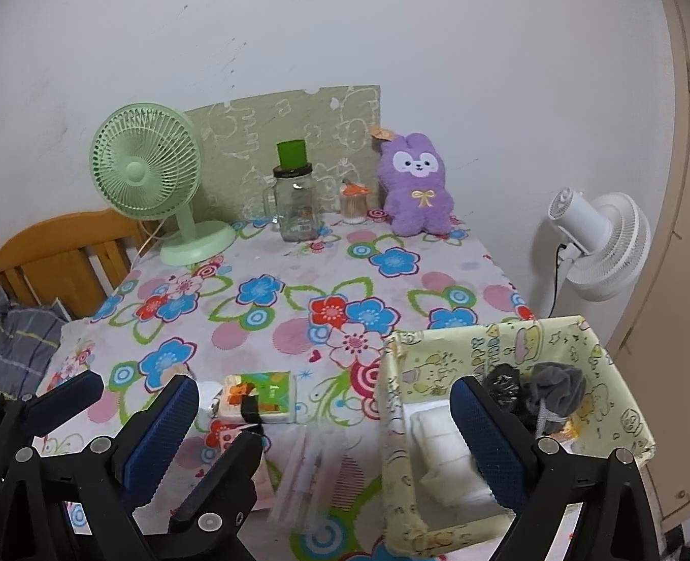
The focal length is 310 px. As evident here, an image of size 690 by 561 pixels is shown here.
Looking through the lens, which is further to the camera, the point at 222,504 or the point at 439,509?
the point at 439,509

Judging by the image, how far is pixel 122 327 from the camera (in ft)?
1.319

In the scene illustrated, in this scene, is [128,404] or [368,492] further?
[128,404]

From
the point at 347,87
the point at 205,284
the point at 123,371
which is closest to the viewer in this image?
the point at 123,371

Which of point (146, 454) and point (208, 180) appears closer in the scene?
point (146, 454)

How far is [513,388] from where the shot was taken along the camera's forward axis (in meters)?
0.213

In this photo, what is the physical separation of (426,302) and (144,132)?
0.494m

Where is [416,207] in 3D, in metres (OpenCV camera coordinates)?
(0.132, -0.134, 0.558)

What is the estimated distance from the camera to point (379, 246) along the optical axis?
556mm

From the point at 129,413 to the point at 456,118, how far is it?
2.572ft

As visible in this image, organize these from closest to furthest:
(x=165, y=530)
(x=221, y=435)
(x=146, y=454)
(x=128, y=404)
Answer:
(x=146, y=454) < (x=165, y=530) < (x=221, y=435) < (x=128, y=404)

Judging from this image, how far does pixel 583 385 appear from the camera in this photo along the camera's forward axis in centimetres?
19.2

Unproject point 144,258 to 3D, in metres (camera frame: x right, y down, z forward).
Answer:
(-0.445, -0.052, 0.595)

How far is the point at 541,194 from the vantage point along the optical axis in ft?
2.284

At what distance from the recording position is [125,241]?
696 millimetres

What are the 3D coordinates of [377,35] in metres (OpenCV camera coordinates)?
(0.076, -0.501, 0.493)

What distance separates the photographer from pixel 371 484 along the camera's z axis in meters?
0.223

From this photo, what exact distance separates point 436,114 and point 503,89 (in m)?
0.188

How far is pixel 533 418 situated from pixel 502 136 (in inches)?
25.59

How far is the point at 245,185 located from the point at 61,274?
71.4 centimetres

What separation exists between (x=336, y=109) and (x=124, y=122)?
1.356ft

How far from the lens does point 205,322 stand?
40.8 centimetres

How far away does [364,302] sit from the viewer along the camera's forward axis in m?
0.426
